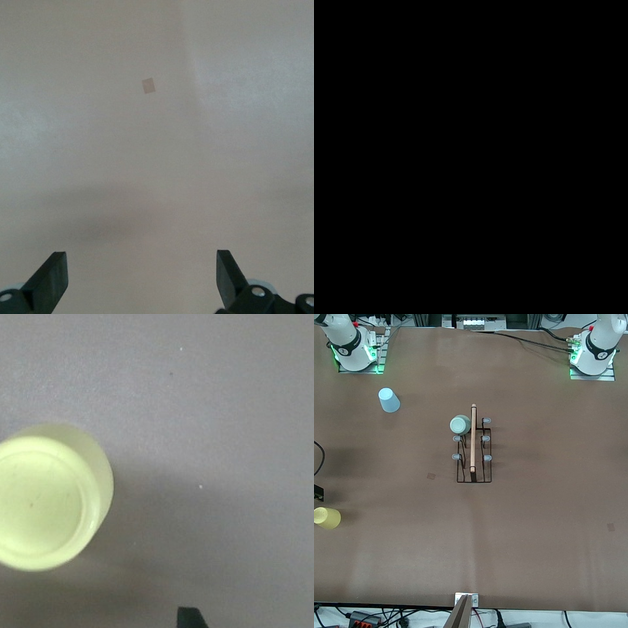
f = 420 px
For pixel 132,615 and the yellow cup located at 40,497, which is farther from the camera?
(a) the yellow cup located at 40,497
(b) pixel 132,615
b
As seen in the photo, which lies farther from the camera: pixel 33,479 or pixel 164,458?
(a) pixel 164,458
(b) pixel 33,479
a
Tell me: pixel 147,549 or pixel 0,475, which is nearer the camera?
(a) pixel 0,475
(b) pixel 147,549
a
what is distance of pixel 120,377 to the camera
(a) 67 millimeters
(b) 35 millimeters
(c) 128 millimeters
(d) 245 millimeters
d
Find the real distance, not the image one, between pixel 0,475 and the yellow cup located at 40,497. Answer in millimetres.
18 millimeters
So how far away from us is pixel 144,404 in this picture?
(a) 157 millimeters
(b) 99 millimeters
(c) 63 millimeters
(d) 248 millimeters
d
